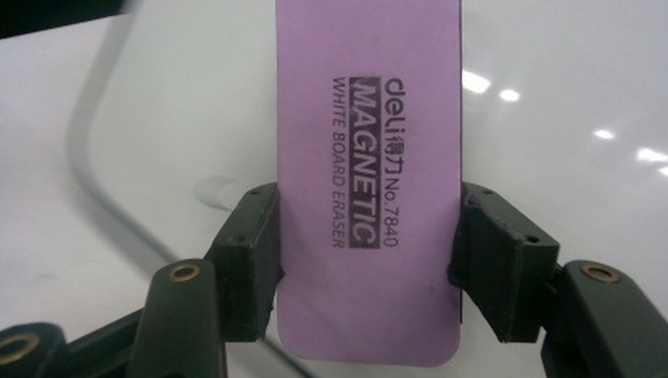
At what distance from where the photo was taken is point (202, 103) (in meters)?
0.152

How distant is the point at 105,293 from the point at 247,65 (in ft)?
0.413

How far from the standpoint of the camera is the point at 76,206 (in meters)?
0.195

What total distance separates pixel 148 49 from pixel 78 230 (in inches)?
4.07

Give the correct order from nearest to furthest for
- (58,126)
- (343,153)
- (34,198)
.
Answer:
1. (343,153)
2. (34,198)
3. (58,126)

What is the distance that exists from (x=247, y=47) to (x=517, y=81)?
0.416 ft

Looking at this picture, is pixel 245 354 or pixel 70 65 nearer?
pixel 245 354

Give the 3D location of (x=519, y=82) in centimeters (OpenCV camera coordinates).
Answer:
(8.9, -5.1, 16.7)

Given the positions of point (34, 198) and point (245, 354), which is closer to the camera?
point (245, 354)

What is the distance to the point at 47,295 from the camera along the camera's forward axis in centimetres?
16.0

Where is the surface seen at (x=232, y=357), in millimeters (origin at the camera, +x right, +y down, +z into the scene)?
(-45, 75, 154)

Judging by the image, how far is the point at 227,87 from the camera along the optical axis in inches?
5.83

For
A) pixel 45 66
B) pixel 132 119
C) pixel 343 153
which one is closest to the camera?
pixel 343 153

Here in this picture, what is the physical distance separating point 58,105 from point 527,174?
0.307 metres

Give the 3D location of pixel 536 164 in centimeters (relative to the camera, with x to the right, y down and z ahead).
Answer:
(9.6, -1.1, 16.5)

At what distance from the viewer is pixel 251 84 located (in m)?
0.144

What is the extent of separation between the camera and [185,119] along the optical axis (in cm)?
15.5

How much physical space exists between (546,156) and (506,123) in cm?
2.4

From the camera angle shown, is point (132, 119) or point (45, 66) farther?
point (45, 66)

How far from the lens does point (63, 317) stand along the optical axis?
155mm

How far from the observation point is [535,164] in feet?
0.541

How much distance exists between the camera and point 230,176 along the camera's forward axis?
0.475ft

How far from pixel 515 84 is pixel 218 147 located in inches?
5.59
